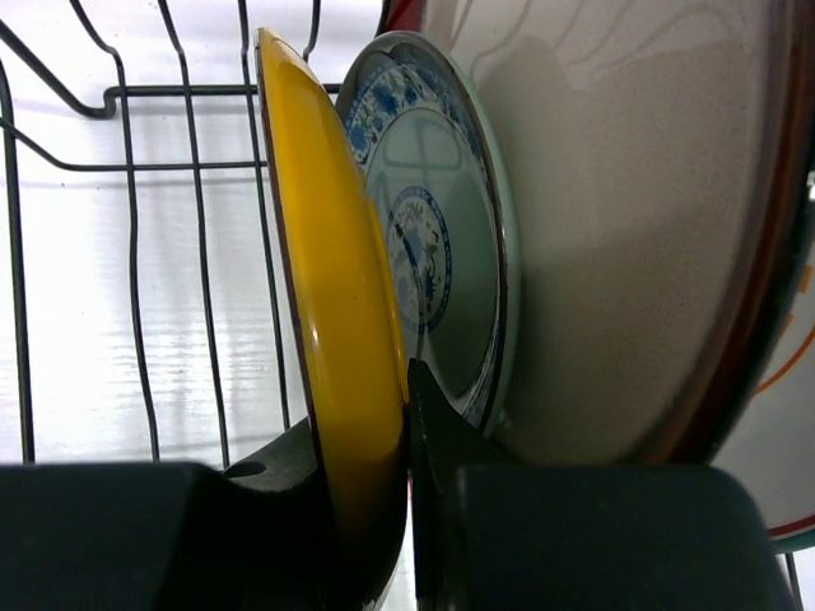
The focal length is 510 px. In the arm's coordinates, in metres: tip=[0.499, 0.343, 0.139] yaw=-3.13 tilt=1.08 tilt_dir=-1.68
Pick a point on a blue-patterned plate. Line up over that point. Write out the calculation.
Blue-patterned plate: at (439, 242)
Going straight down, the gripper lands at: (355, 388)
Error right in the picture ≈ 0.015 m
Error up in the picture ≈ 0.042 m
Picture right, in the arm's axes = (cos(yaw), sin(yaw)) = (cos(-3.13), sin(-3.13)) = (-1.000, -0.012)
Picture up, in the arm's axes = (-sin(yaw), cos(yaw)) = (0.012, -1.000)
Move = error right · picture right + error up · picture up = 0.015 · (-1.000, -0.012) + 0.042 · (0.012, -1.000) = (-0.014, -0.042) m
New position = tip + move = (0.499, 0.343) + (-0.014, -0.042) = (0.485, 0.301) m
Distance to move = √((-0.014)² + (-0.042)²) = 0.044 m
Lined up before moving (within 0.02 m)? 0.044 ≥ 0.02, so no
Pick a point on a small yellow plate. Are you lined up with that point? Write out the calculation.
Small yellow plate: at (338, 318)
Going straight down, the gripper lands at: (355, 388)
Error right in the picture ≈ -0.021 m
Error up in the picture ≈ 0.004 m
Picture right, in the arm's axes = (cos(yaw), sin(yaw)) = (cos(-3.13), sin(-3.13)) = (-1.000, -0.012)
Picture up, in the arm's axes = (-sin(yaw), cos(yaw)) = (0.012, -1.000)
Move = error right · picture right + error up · picture up = -0.021 · (-1.000, -0.012) + 0.004 · (0.012, -1.000) = (0.021, -0.004) m
New position = tip + move = (0.499, 0.343) + (0.021, -0.004) = (0.520, 0.339) m
Distance to move = √(0.021² + (-0.004)²) = 0.021 m
Lined up (within 0.02 m)? 0.021 ≥ 0.02, so no
